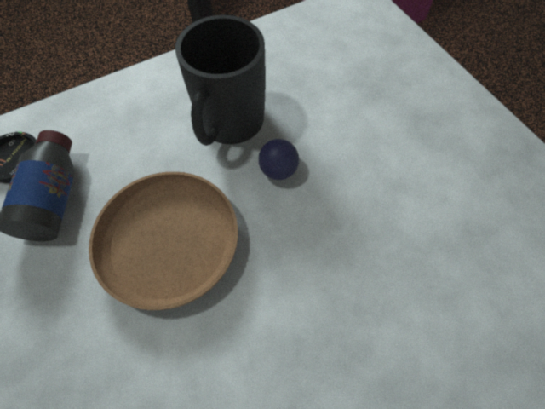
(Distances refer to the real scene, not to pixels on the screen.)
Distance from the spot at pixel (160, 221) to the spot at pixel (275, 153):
5 inches
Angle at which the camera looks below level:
63 degrees
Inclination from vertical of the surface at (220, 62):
2 degrees
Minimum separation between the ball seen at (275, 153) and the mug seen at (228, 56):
1 inch
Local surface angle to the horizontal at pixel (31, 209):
31 degrees
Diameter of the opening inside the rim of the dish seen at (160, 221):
5 inches
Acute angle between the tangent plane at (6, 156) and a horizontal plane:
0 degrees
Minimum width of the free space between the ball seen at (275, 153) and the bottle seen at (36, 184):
7 inches
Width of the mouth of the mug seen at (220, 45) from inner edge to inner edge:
3 inches
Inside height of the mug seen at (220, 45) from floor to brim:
4 inches
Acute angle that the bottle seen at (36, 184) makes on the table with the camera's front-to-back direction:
0 degrees
